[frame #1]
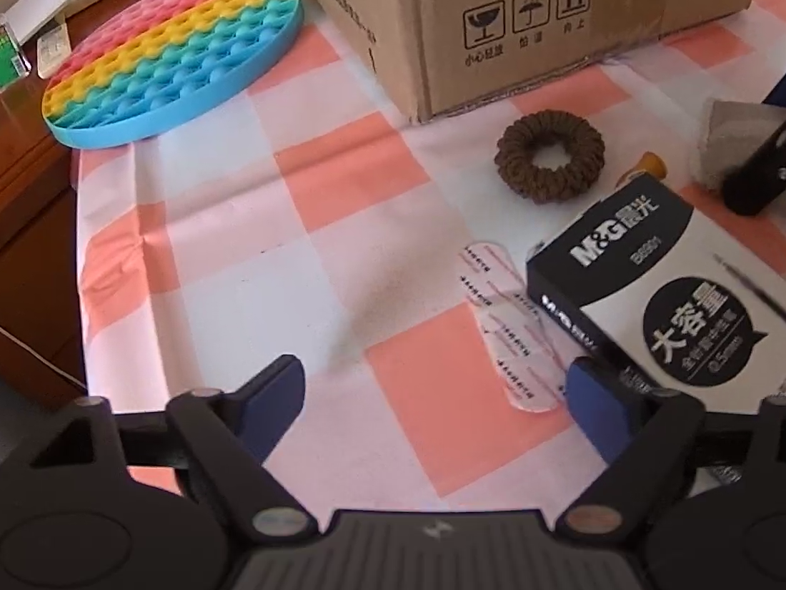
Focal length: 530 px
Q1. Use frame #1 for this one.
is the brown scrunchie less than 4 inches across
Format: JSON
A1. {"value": true}

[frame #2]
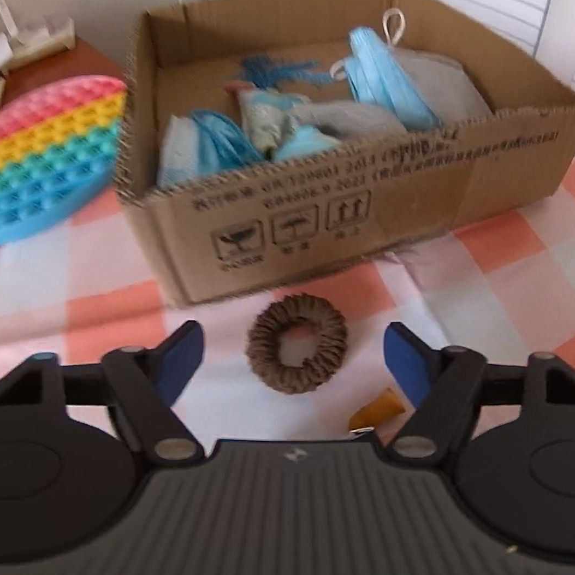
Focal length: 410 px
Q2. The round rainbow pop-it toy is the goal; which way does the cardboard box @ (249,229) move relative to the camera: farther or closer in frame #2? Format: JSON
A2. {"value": "farther"}

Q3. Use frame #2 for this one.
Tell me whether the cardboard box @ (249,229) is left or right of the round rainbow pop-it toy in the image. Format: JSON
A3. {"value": "right"}

